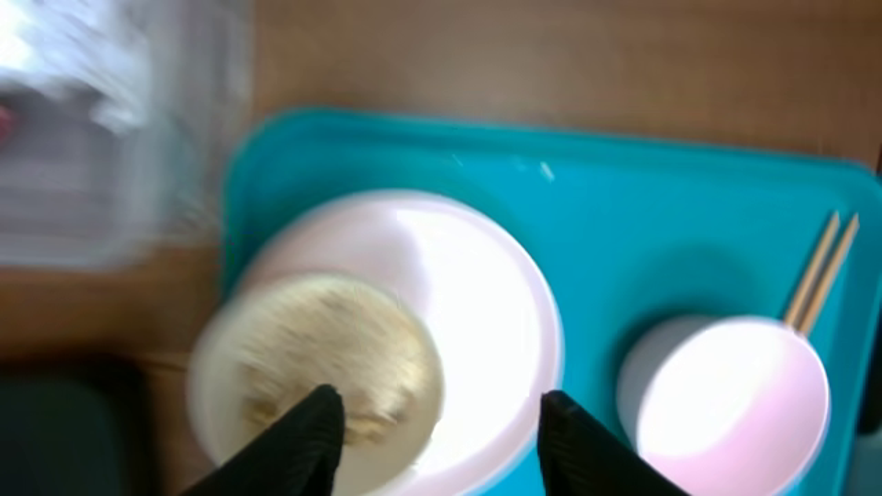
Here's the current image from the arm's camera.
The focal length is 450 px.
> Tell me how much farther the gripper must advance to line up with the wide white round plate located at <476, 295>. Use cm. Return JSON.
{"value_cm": 15.0}
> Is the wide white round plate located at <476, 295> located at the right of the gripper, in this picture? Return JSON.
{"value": true}
